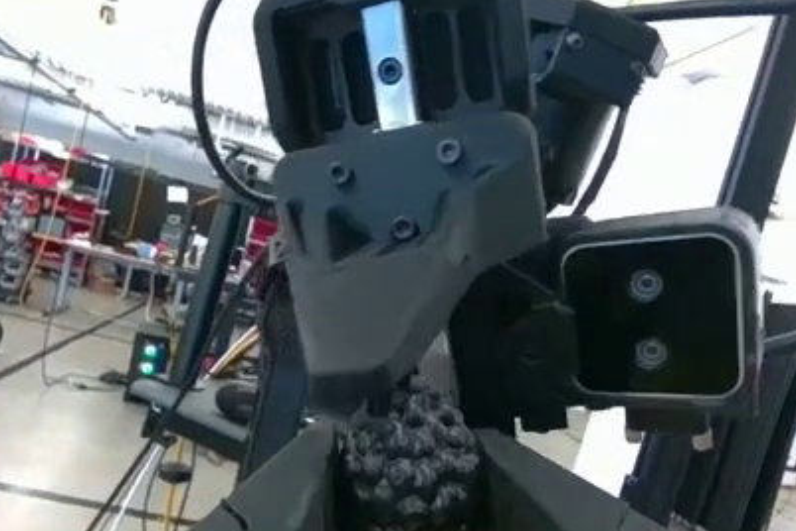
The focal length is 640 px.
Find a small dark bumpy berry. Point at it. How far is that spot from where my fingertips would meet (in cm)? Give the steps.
Where the fingertips would meet: pixel (405, 452), depth ≈ 11.0 cm
Small dark bumpy berry: pixel (408, 490), depth ≈ 8.6 cm
Ahead = object depth − fingertip depth = 8.6 − 11.0 = -2.4 cm
Right of the fingertips ≈ -0.2 cm
Down from the fingertips ≈ 0.1 cm
Distance = √(ahead² + right² + down²) = √((-2.4)² + (-0.2)² + 0.1²) = 2.4 cm
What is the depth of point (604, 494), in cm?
7.8
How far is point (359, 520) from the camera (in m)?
0.089
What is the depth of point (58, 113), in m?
4.887
